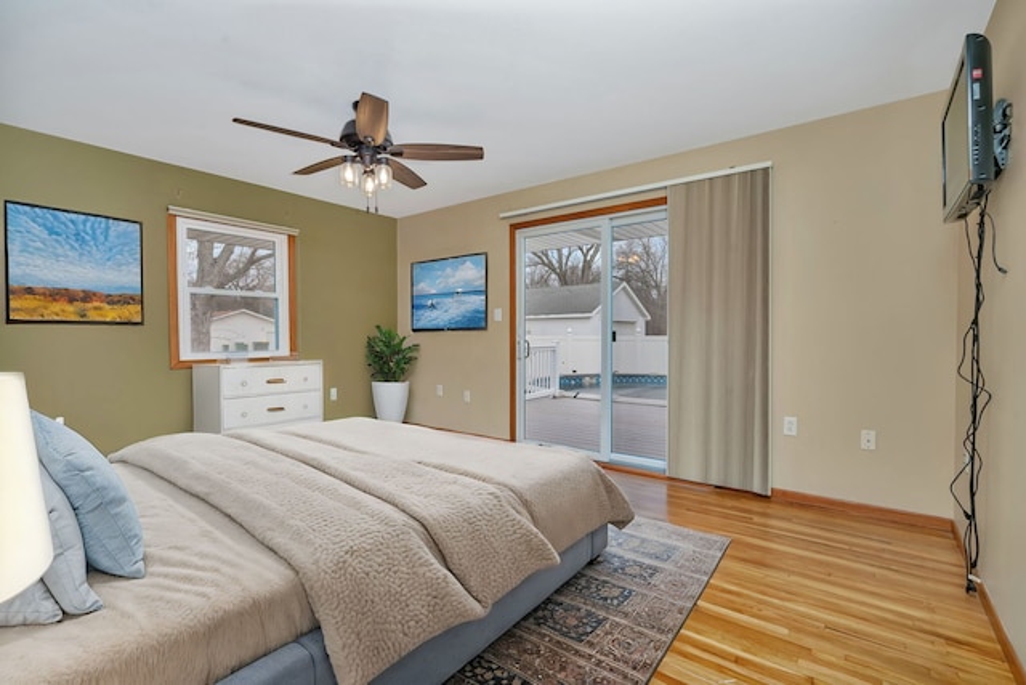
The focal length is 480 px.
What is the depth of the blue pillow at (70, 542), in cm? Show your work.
Endpoints: (41, 465), (84, 614)
Physical size: about 31.3 cm
Apparent size = sqrt((84 - 41)^2 + (614 - 465)^2) = 155 px
Depth = focal length * physical size / apparent size = 480 * 31.3 / 155 = 96.9 cm
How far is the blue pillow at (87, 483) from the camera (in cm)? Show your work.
Endpoints: (54, 418), (129, 578)
Physical size: about 40.0 cm
Apparent size = sqrt((129 - 54)^2 + (578 - 418)^2) = 177 px
Depth = focal length * physical size / apparent size = 480 * 40.0 / 177 = 108.5 cm
